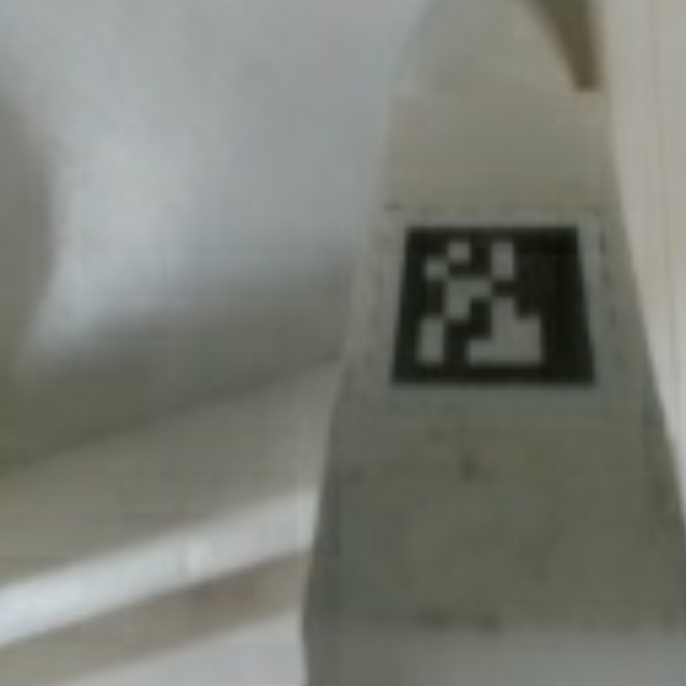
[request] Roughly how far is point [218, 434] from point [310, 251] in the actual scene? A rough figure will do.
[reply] 27 mm
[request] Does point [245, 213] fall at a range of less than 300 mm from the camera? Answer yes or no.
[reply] yes
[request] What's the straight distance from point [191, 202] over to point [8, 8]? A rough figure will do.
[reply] 36 mm
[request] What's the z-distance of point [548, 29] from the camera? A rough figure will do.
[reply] 140 mm
